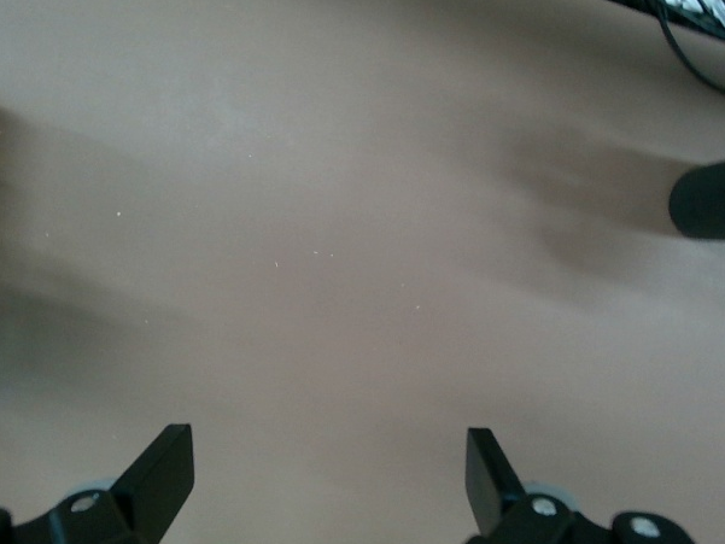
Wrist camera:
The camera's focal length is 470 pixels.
**Could you estimate how far the spot at x=712, y=532 is from the camera?
1. 62.5 centimetres
2. 29.9 centimetres**
1

**In this picture, how far from the camera is the spot at x=446, y=158?
1. 40.3 centimetres
2. 18.8 centimetres
3. 59.0 centimetres
4. 27.5 centimetres**
3

**is the camera less than 100 centimetres away from the spot at x=128, y=282
1. Yes
2. No**
1

**At what distance from the camera does the spot at x=303, y=399 appear?
1. 134.8 centimetres
2. 62.9 centimetres**
2

**How far from the camera would you say the spot at x=715, y=53 is?
1. 56.6 centimetres
2. 30.5 centimetres**
1

**Estimate the camera's range to the spot at x=57, y=358.
1. 63.6 centimetres
2. 44.2 centimetres**
1

